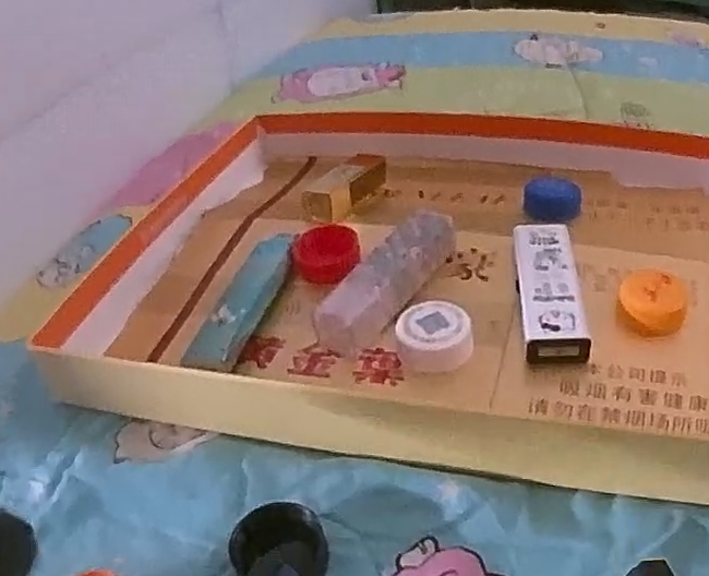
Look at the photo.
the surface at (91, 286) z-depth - 12 in
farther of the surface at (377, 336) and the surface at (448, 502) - The surface at (377, 336)
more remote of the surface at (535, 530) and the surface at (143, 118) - The surface at (143, 118)
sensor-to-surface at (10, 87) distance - 14 in
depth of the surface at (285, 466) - 9 in
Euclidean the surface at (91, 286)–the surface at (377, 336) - 5 in
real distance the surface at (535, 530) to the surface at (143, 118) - 17 in
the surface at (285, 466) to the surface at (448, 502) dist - 2 in
